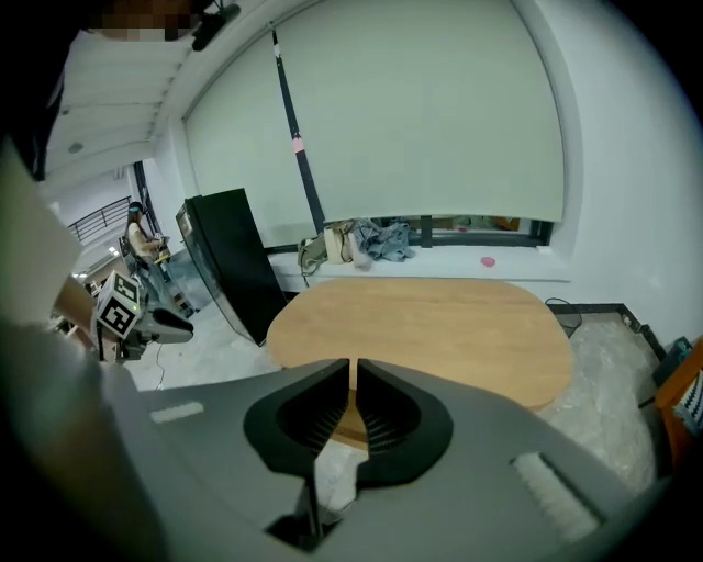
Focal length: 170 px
I want the one farther from the camera, point [214, 313] or point [272, 212].
Point [214, 313].
Who's farther from the camera here, the table near [439, 318] or point [346, 188]?
Point [346, 188].
Distance between point [336, 323] and the table near [439, 318] please
0.334 metres.
How far away does point [336, 323] sit from the point where this was shot?
0.544 metres.
how far away is point [376, 202] from point [272, 212]
0.928 metres.
